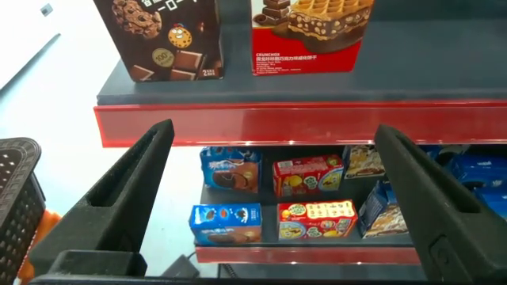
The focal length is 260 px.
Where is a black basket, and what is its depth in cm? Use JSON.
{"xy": [19, 197], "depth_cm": 24.5}
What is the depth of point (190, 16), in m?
0.200
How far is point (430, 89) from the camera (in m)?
0.223
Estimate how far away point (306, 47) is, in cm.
22.1
